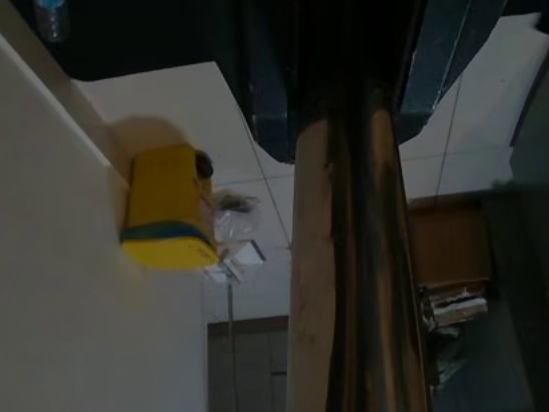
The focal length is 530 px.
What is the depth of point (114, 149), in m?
1.175
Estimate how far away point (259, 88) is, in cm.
7.2
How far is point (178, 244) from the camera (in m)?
1.146
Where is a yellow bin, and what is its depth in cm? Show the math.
Location: (167, 233)
Edges: (128, 210), (211, 204)
Apparent size = √((211 − 128)² + (210 − 204)²) = 83 px
Physical size ≈ 18.9 cm
Distance = focal length × physical size / apparent size = 530 × 18.9 / 83 = 120.7 cm
